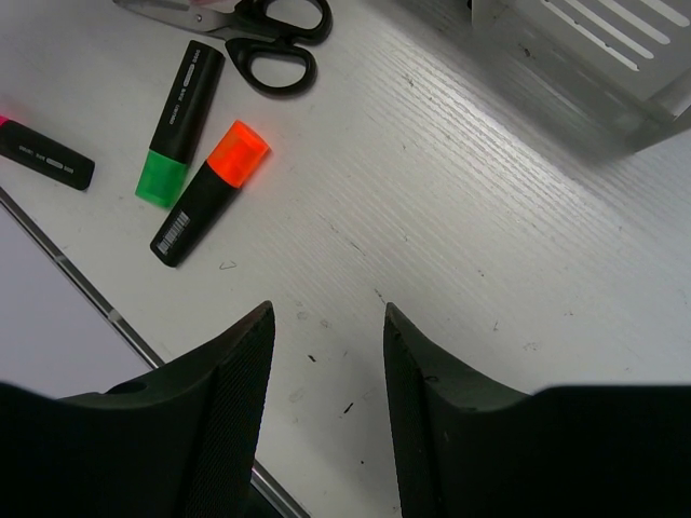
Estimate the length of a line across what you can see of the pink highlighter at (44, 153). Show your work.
Real size ≈ 2.5 cm
Endpoints: (37, 170), (52, 139)
Size in pixels = sqrt((52 - 37)^2 + (170 - 139)^2) = 34 px
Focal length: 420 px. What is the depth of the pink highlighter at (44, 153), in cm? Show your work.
Distance = focal length * real size / size in pixels = 420 * 2.5 / 34 = 30.9 cm
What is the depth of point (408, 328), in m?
0.12
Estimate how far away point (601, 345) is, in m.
0.22
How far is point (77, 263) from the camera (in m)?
0.32
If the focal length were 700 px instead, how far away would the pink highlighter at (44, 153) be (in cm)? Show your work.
Distance = focal length * real size / size in pixels = 700 * 2.5 / 34 = 51.5 cm
